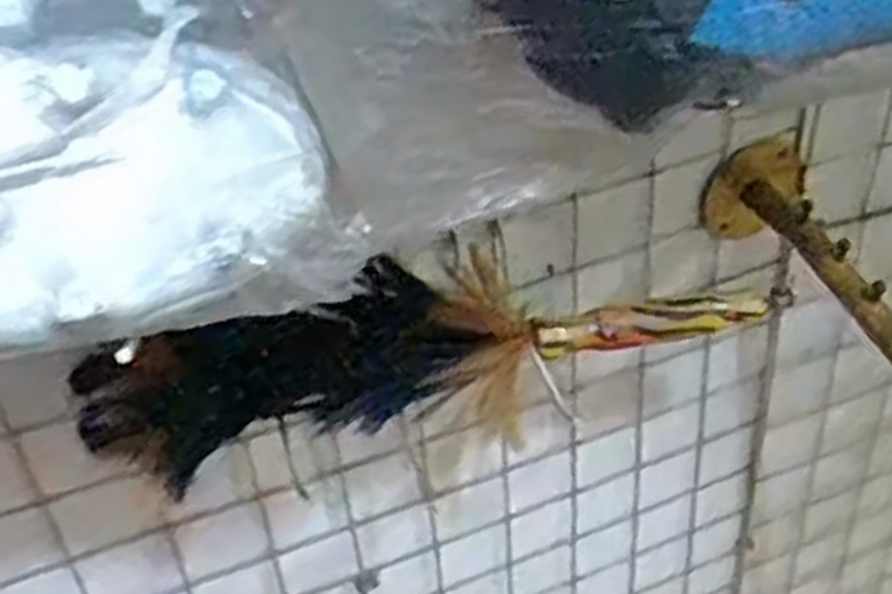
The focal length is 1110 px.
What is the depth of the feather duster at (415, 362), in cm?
52.4
